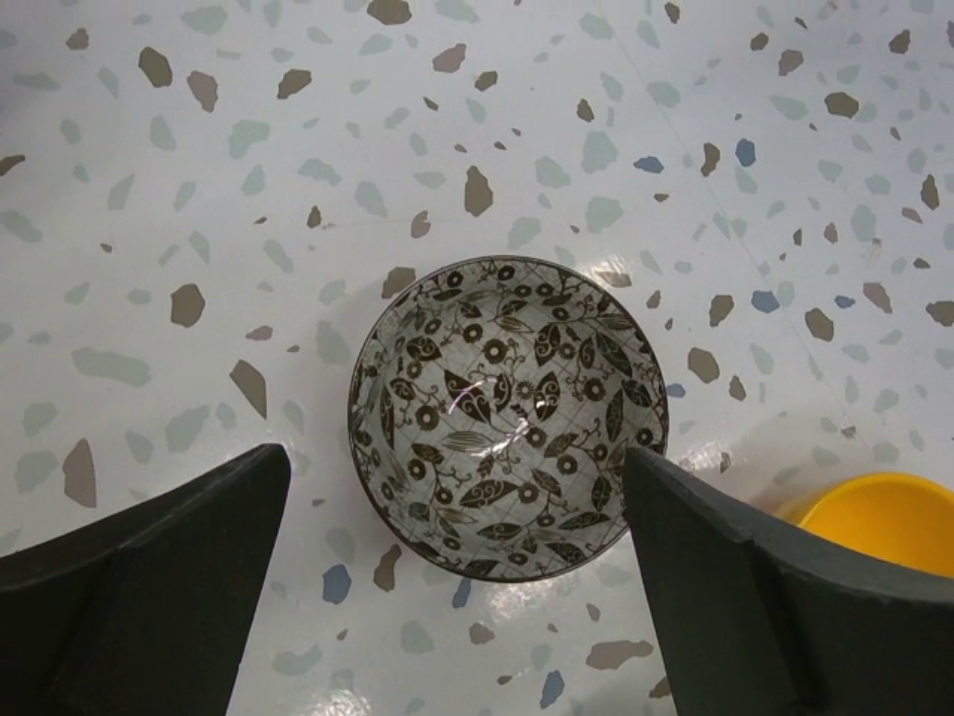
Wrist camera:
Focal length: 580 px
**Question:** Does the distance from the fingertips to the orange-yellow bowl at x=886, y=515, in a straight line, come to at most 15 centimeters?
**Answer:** No.

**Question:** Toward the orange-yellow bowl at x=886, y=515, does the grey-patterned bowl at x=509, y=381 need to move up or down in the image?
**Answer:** Down.

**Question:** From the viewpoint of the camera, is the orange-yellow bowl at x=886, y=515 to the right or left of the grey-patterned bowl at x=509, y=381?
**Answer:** Right.

